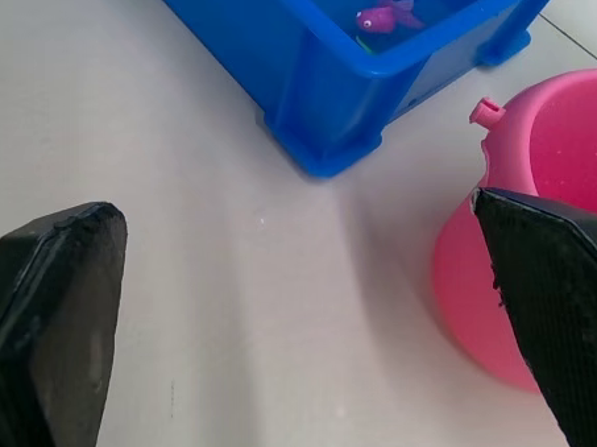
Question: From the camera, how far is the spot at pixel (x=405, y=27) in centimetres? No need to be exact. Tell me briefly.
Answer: Roughly 32 cm from the viewpoint.

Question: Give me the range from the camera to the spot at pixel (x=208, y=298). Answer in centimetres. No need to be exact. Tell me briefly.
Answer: Approximately 25 cm.

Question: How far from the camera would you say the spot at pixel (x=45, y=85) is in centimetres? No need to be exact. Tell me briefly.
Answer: The camera is 27 cm from the spot at pixel (x=45, y=85).

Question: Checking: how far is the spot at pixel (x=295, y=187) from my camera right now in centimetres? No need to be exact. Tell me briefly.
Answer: Maybe 28 cm.

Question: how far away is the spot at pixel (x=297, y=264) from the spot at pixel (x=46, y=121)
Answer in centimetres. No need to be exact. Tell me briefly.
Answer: My estimate is 15 cm.

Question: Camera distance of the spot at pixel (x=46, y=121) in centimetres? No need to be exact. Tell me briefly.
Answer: Looks like 26 cm.

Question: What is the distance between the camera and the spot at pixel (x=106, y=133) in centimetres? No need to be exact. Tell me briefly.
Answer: The spot at pixel (x=106, y=133) sits about 27 cm away.

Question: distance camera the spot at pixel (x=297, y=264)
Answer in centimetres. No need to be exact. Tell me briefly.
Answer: Roughly 26 cm.

